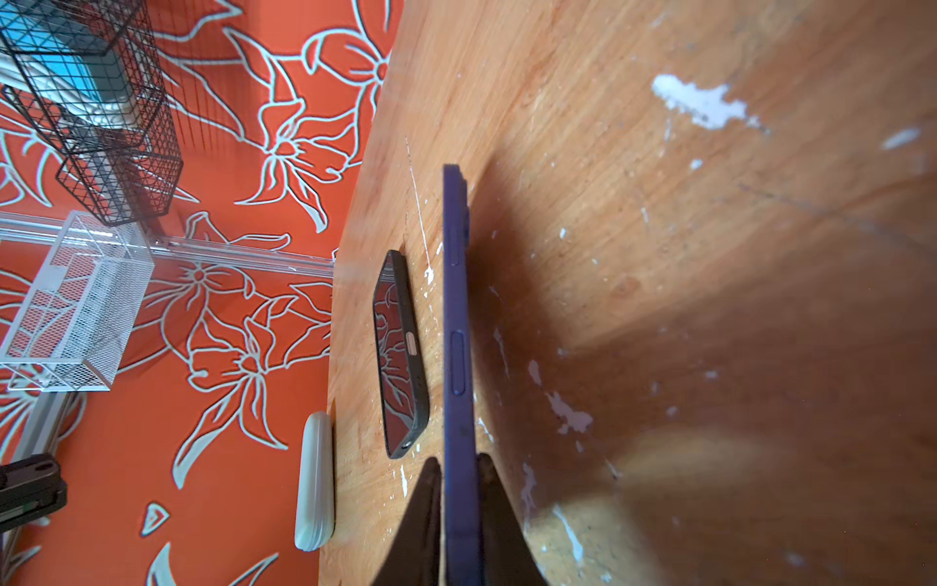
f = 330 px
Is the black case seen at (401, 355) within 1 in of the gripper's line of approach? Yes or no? no
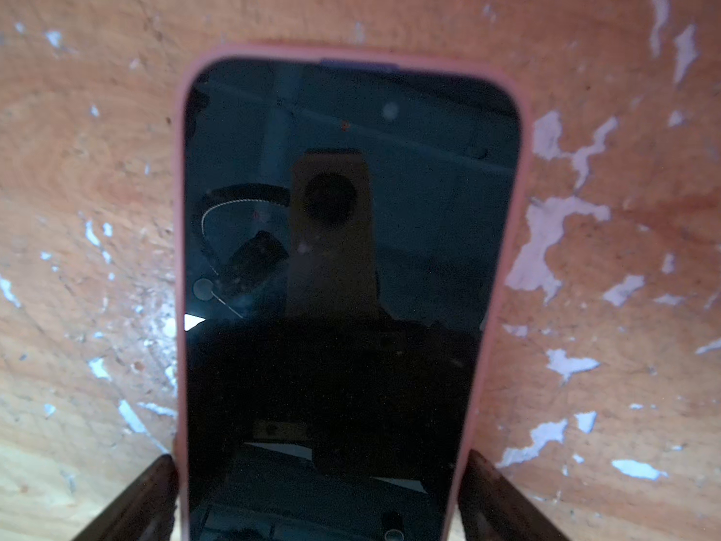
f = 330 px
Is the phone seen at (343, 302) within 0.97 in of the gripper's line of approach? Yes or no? no
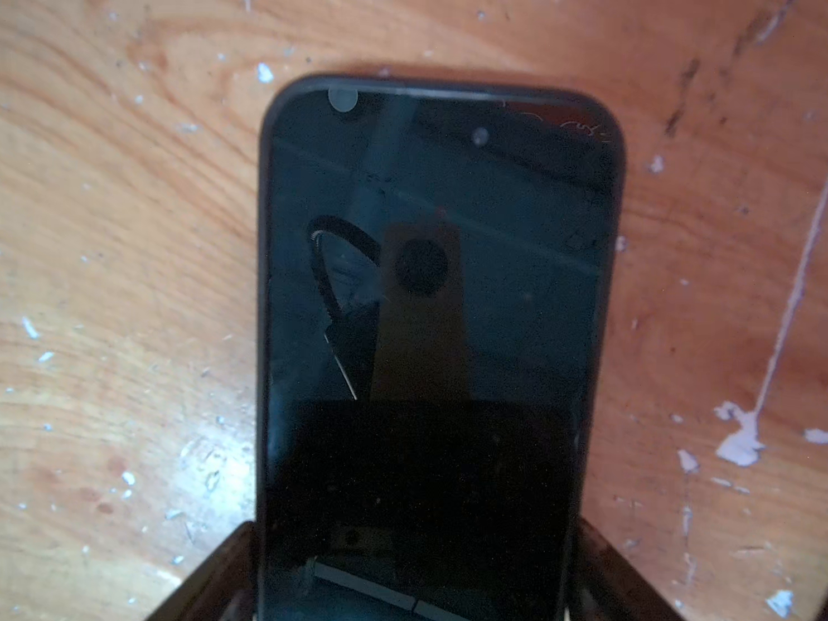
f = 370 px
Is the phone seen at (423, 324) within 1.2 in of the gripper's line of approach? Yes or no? no
